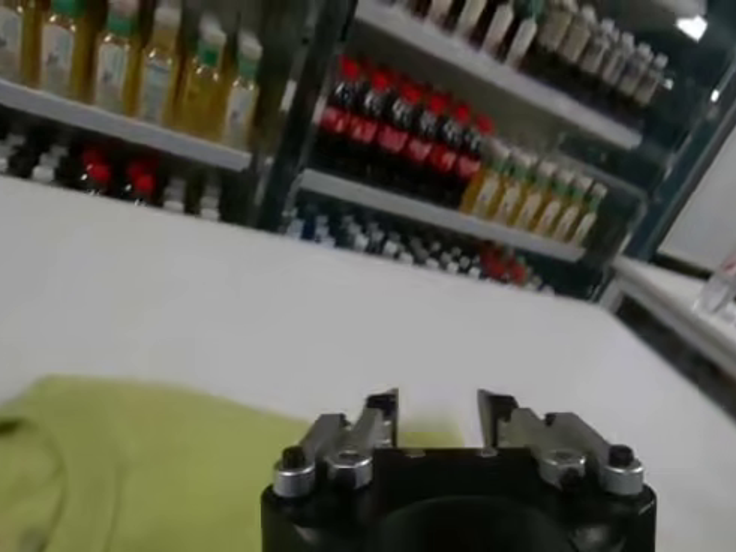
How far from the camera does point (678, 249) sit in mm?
2505

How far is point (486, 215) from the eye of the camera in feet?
4.205

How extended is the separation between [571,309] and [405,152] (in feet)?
1.817

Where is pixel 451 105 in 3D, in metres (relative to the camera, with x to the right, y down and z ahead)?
(0.205, -0.410, 1.185)

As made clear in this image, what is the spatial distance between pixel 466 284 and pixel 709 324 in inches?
29.25

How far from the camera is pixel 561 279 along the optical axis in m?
1.492

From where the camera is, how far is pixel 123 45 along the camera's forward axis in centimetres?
88.5

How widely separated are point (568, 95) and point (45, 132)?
118.0 cm

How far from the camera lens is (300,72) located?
0.879m

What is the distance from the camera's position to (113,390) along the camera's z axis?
304mm

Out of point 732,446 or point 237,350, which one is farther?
point 732,446

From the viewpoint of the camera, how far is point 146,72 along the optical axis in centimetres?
91.2

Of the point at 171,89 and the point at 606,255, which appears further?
the point at 606,255

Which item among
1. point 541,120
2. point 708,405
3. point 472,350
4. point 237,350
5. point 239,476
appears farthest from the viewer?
point 541,120

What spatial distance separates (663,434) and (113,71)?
100.6cm

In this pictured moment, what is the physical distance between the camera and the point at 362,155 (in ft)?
3.649

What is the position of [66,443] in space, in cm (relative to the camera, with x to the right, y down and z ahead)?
(-15.4, 8.6, 26.4)

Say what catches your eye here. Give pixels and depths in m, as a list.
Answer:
- shirt (96, 467): 0.258 m
